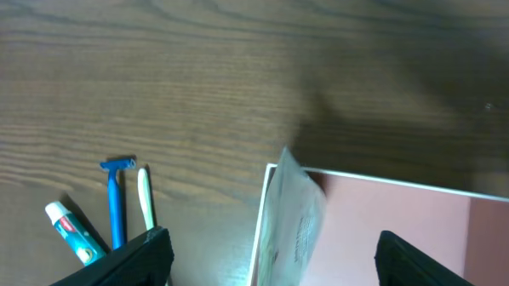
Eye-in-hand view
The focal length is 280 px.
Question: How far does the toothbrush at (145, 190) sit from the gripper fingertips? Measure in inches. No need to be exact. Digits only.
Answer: 10

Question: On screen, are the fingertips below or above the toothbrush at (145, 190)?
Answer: below

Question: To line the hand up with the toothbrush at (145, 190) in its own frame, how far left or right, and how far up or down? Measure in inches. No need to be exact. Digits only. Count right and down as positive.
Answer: (-6, 4)

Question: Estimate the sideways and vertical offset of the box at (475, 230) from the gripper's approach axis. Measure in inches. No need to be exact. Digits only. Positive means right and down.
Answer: (7, 4)

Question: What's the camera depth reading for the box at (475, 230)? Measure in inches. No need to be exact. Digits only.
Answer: 10

